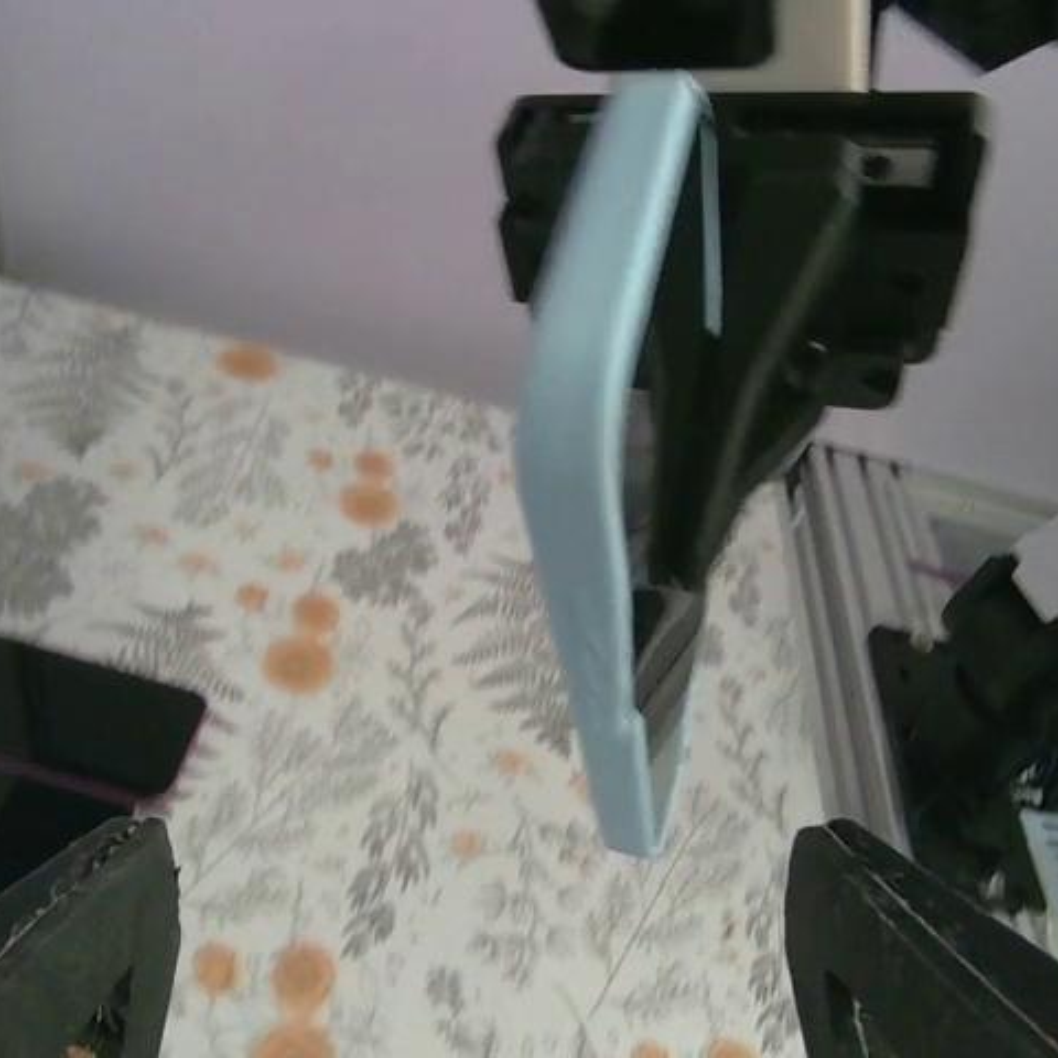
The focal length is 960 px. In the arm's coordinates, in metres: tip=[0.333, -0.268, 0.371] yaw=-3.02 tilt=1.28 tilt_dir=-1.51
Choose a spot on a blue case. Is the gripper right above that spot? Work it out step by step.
Blue case: at (556, 468)
Where the gripper would land: below the picture
Offset right in the picture ≈ 0.003 m
Offset up in the picture ≈ 0.037 m
Picture right, in the arm's axes = (cos(yaw), sin(yaw)) = (cos(-3.02), sin(-3.02)) = (-0.993, -0.121)
Picture up, in the arm's axes = (-sin(yaw), cos(yaw)) = (0.121, -0.993)
Move = offset right × picture right + offset up × picture up = 0.003 × (-0.993, -0.121) + 0.037 × (0.121, -0.993) = (0.001, -0.037) m
New position = tip + move = (0.333, -0.268) + (0.001, -0.037) = (0.334, -0.305) m
Distance to move = √(0.001² + (-0.037)²) = 0.037 m
Lined up (within 0.02 m)? 0.037 ≥ 0.02, so no
